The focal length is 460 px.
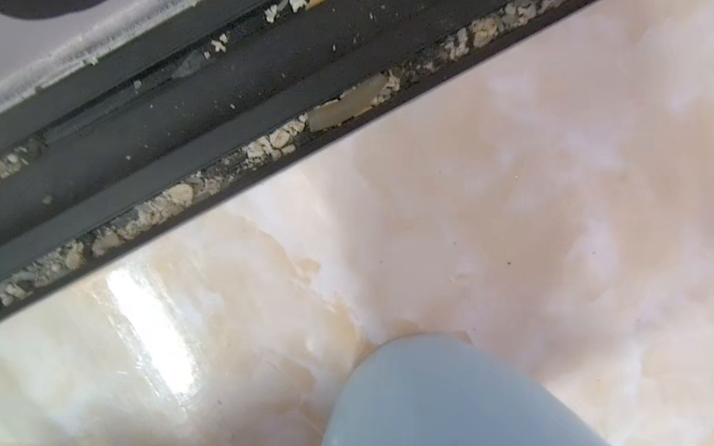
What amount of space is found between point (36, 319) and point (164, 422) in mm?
49

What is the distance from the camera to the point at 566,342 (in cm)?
16.1

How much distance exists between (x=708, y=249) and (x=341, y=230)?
0.422 ft

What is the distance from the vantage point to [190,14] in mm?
162

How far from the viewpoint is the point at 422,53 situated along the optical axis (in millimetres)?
152

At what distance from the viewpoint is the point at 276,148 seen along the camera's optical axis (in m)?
0.150

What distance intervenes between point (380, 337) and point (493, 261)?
44 millimetres

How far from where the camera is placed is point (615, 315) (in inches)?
6.35

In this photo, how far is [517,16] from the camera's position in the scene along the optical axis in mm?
152

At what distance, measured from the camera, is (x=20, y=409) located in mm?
141

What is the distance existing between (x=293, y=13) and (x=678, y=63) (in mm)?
124

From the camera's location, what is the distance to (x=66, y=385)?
0.142 metres

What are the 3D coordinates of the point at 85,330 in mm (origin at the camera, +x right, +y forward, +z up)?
(-85, 140, -32)

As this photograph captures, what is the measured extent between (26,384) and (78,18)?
0.111 metres

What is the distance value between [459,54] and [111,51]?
0.388ft

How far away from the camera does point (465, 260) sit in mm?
151

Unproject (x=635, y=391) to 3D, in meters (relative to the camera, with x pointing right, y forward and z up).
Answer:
(0.104, 0.168, -0.059)

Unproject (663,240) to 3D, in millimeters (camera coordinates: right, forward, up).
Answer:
(105, 159, -6)
